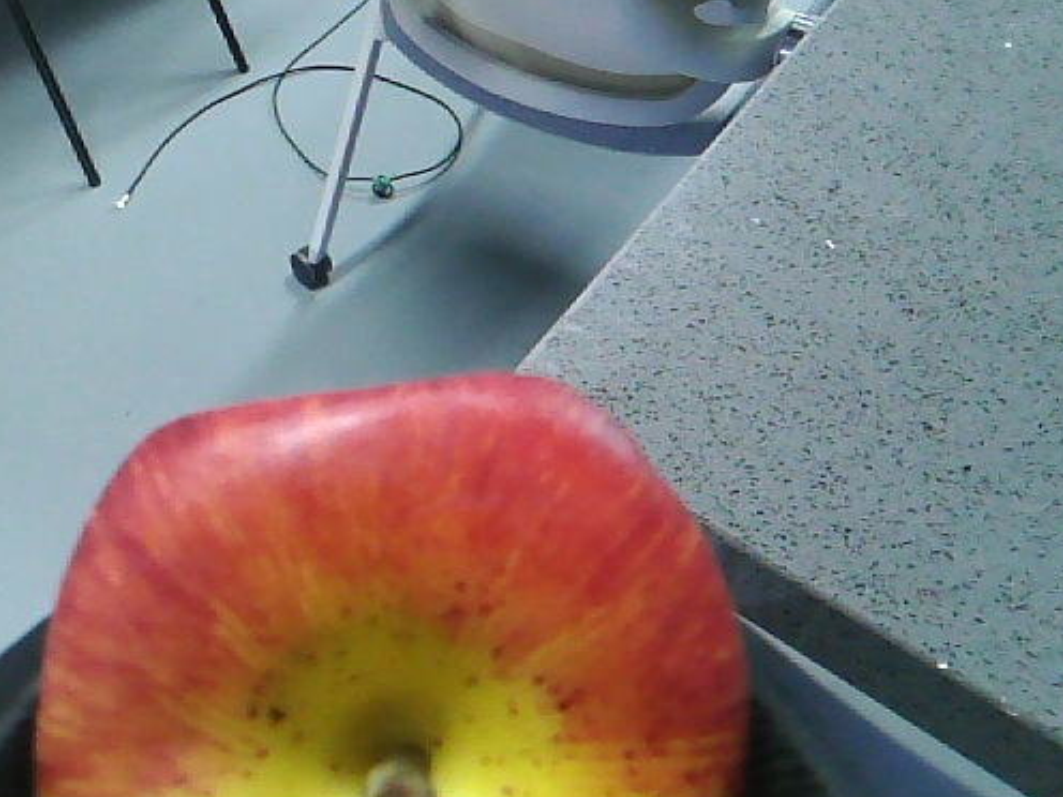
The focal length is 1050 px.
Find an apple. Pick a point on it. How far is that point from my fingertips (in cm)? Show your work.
Where the fingertips would meet: at (401, 671), depth ≈ 12.0 cm
Apple: at (393, 577), depth ≈ 8.7 cm
Ahead = object depth - fingertip depth = 8.7 - 12.0 = -3.3 cm
Right of the fingertips ≈ -0.1 cm
Down from the fingertips ≈ -1.6 cm
Total distance = sqrt(ahead^2 + right^2 + down^2) = sqrt((-3.3)^2 + (-0.1)^2 + (-1.6)^2) = 3.7 cm
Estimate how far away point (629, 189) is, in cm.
164.3
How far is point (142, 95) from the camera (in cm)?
174.4
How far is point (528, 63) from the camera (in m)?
1.08
